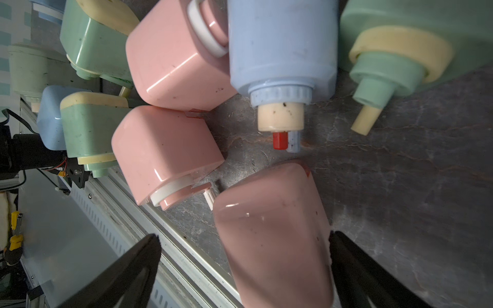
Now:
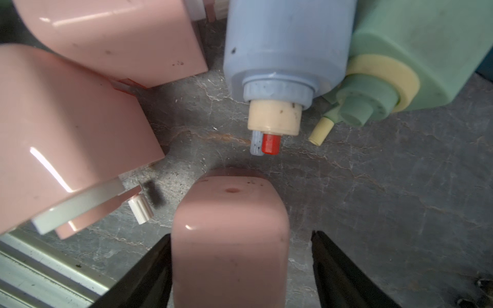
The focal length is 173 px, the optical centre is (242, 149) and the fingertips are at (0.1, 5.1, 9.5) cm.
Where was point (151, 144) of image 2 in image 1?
[212, 151]
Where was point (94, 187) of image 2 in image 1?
[174, 179]
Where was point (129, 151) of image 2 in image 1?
[194, 157]
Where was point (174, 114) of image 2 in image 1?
[229, 126]
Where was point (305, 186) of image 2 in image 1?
[361, 183]
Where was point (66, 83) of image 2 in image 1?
[158, 121]
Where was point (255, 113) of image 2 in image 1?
[259, 116]
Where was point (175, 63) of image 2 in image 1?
[217, 90]
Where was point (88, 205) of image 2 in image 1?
[171, 190]
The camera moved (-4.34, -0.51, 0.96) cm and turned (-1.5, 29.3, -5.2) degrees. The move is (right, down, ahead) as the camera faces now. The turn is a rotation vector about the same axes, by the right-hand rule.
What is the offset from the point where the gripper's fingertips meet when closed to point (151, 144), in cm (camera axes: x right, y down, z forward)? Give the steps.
Match in image 1: (212, 151)
Lens distortion: small
Corrected for the turn = (212, 151) rotated by (1.5, -29.3, 5.2) degrees = (101, 138)
Disparity in x = 101 - 151 = -50 px
Pixels from centre = 101 - 242 = -141 px
Depth = (focal length × move right - pixels from centre × move ahead) / disparity = (173 × (-4.34) - (-141) × 0.96) / (-50) = (-750.82 - (-135.36)) / (-50) = -615.46 / (-50) = 12.3 cm
Right of the camera = (x - centre x) × depth / focal length = (151 - 242) × 12.3 / 173 = -6.5 cm
Down from the camera = (y - centre y) × depth / focal length = (144 - 149) × 12.3 / 173 = -0.4 cm
Offset = (right, down, depth) - fingertips = (-6.5, -0.4, 12.3) - (0.1, 5.1, 9.5) = (-6.6, -5.5, 2.8) cm
Between the fingers? no
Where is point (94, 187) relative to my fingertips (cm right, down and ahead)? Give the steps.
Match in image 1: (174, 179)
Lens distortion: small
Corrected for the turn = (174, 179) rotated by (1.5, -29.3, 5.2) degrees = (27, 173)
Disparity in x = 27 - 94 = -67 px
Pixels from centre = 27 - 242 = -215 px
Depth = (focal length × move right - pixels from centre × move ahead) / disparity = (173 × (-4.34) - (-215) × 0.96) / (-67) = (-750.82 - (-206.4)) / (-67) = -544.42 / (-67) = 8.1 cm
Right of the camera = (x - centre x) × depth / focal length = (94 - 242) × 8.1 / 173 = -6.9 cm
Down from the camera = (y - centre y) × depth / focal length = (187 - 149) × 8.1 / 173 = 1.8 cm
Offset = (right, down, depth) - fingertips = (-6.9, 1.8, 8.1) - (0.1, 5.1, 9.5) = (-7.0, -3.3, -1.4) cm
Between the fingers? no
